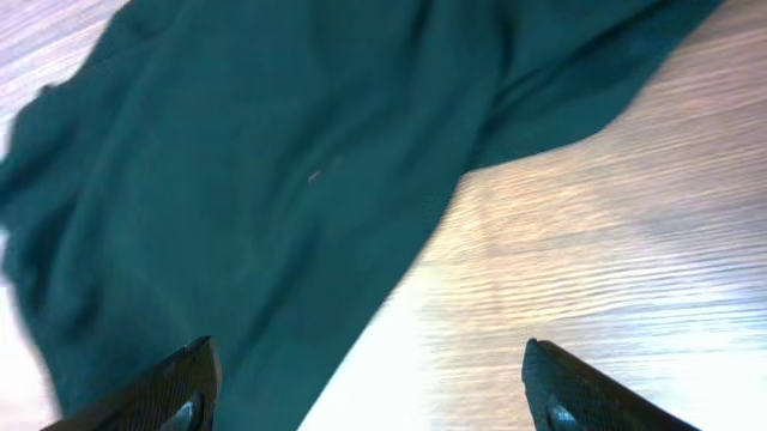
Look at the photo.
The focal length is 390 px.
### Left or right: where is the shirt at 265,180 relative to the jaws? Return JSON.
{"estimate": "left"}

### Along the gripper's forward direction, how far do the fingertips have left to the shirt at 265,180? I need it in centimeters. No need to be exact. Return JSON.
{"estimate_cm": 19}

